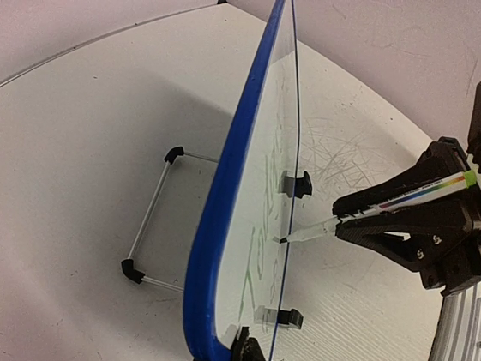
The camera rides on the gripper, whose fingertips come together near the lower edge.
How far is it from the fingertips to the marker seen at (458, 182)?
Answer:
15 cm
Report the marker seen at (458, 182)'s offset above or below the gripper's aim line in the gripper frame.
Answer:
up by 4 cm
